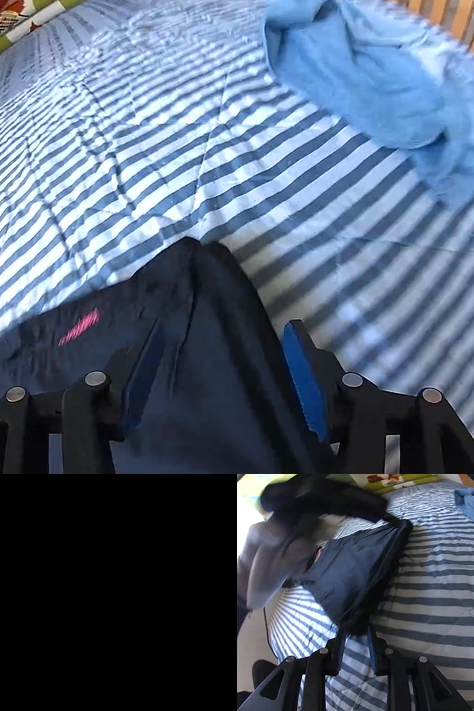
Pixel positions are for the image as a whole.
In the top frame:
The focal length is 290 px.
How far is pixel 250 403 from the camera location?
0.163 m

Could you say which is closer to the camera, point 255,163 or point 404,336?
point 404,336

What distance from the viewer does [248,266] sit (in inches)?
8.76

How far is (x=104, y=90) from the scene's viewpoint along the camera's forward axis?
353 millimetres

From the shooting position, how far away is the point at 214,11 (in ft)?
1.429

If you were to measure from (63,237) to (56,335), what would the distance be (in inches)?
4.18

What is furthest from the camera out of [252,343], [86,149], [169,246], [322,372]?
[86,149]

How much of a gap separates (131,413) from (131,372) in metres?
0.013

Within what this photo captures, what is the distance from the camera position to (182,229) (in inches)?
9.89

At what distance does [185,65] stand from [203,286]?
324mm

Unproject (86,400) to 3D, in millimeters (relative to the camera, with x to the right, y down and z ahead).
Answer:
(-38, 42, 57)

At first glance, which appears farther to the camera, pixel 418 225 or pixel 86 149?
pixel 86 149

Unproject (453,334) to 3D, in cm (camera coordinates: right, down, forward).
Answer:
(18.4, 7.9, 17.8)

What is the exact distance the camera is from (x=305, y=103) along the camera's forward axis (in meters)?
0.286

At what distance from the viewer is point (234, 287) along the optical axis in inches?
7.96

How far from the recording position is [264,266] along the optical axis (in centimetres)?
22.1

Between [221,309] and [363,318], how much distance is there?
10.8 centimetres
